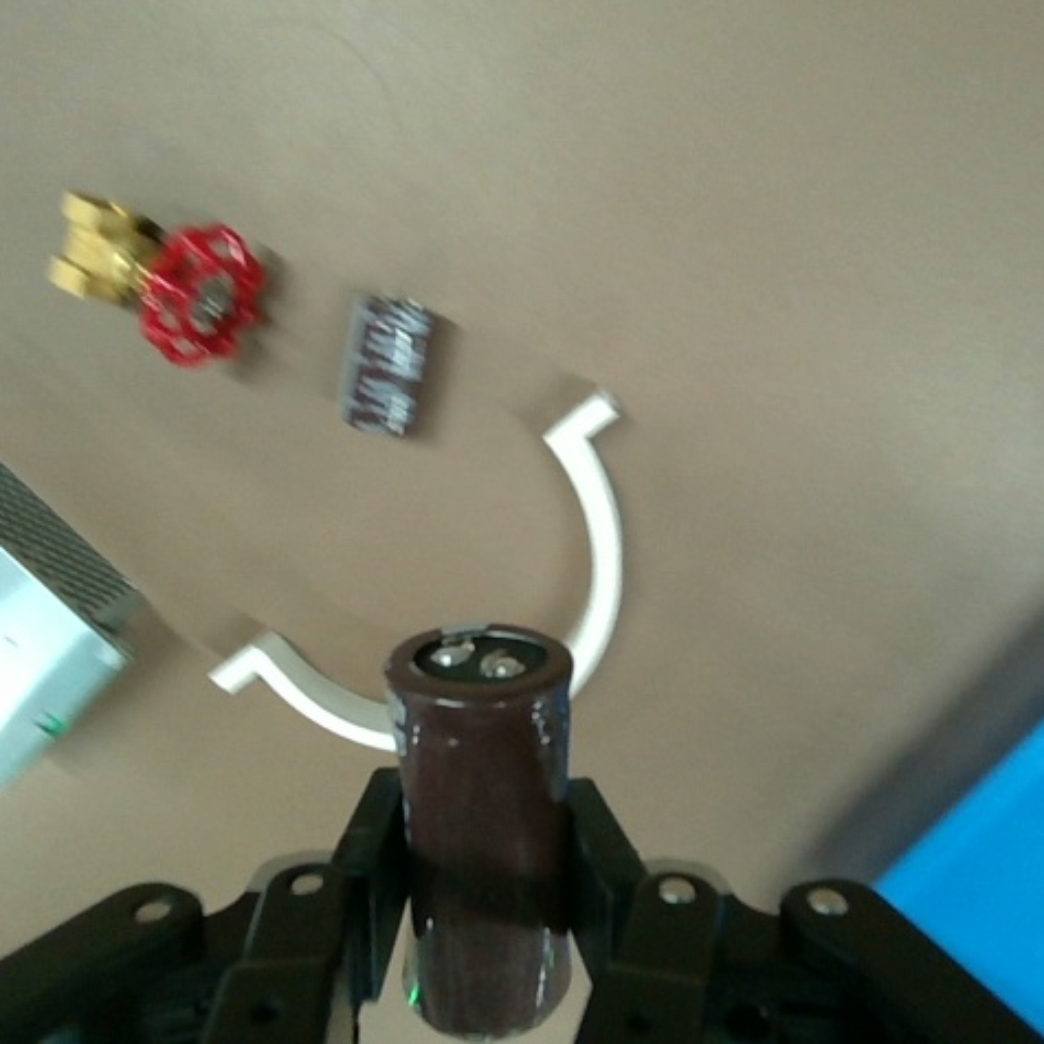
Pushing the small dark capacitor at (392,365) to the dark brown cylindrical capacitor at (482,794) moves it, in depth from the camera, closer
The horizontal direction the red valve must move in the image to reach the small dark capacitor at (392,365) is right.
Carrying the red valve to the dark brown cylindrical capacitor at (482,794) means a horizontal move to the right in the frame.
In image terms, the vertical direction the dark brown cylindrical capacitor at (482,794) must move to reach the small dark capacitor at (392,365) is up.
